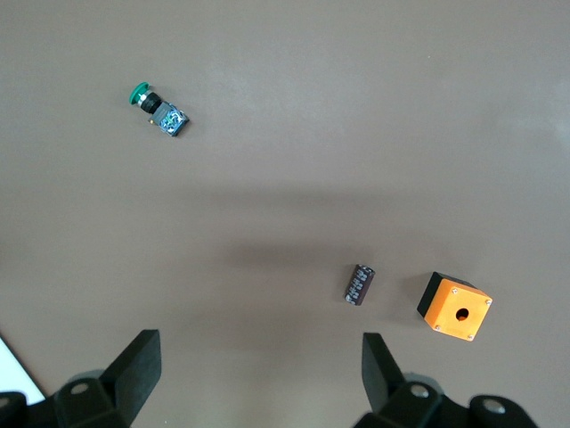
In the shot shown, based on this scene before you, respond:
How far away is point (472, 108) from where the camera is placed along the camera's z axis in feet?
1.726

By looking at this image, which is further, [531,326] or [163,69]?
[531,326]

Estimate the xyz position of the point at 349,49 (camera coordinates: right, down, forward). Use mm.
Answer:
(91, -242, 501)

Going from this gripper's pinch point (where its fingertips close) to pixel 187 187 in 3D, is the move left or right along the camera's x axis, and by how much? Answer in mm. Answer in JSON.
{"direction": "left", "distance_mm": 144}

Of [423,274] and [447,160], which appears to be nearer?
[447,160]

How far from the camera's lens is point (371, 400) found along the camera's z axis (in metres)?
0.133

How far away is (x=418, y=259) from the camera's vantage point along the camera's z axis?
1.890ft

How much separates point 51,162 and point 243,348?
1.406 ft

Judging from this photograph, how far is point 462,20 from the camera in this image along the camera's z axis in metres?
0.499

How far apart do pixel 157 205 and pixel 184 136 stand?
0.381ft

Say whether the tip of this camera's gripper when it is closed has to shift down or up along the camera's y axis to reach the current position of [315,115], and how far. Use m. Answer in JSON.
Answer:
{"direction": "up", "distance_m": 0.210}

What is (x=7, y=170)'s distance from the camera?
52.0 cm

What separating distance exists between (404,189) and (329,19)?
27.8 centimetres

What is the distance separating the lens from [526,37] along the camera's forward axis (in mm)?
507

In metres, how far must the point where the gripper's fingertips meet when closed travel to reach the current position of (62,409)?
0.085

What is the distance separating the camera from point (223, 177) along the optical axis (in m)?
0.535

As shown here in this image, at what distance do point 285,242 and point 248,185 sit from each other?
0.110 m

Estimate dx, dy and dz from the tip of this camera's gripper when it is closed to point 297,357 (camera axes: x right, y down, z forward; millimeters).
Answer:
(28, 190, 443)

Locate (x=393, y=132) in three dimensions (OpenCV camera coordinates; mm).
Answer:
(163, -128, 529)

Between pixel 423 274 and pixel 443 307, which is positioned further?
pixel 423 274

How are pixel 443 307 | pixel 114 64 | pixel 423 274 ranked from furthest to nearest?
pixel 423 274
pixel 443 307
pixel 114 64

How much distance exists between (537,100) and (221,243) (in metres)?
0.542

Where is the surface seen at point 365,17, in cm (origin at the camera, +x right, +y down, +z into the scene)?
(11.3, -28.5, 49.3)

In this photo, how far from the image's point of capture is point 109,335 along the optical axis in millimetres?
585

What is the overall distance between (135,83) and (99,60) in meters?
0.059

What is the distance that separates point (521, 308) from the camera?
60.4cm

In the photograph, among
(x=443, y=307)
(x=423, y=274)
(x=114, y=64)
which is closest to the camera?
(x=114, y=64)
